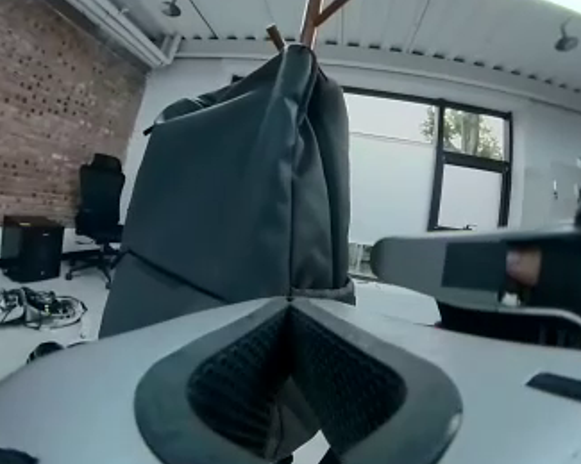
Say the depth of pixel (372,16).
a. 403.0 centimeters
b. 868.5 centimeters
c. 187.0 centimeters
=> c
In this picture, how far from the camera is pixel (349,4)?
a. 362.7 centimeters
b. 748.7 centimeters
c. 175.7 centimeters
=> c
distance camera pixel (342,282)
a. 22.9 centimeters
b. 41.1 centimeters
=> a
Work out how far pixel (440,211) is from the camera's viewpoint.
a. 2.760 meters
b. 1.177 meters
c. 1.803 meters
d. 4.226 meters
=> a
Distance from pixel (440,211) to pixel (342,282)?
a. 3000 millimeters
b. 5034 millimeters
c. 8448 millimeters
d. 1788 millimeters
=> a
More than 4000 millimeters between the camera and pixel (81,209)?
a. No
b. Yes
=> a
